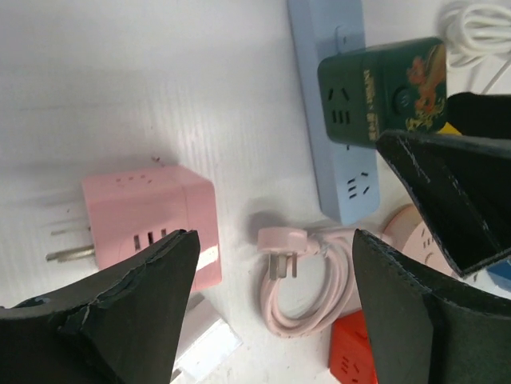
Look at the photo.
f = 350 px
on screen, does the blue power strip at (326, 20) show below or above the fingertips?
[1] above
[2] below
[1]
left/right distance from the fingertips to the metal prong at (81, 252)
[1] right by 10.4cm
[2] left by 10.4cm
[2]
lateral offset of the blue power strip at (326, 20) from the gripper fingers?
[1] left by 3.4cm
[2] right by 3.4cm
[2]
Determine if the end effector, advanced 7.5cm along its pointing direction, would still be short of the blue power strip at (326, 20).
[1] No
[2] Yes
[2]
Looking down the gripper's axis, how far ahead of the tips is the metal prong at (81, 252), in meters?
0.013m
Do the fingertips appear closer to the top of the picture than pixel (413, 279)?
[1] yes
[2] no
[1]
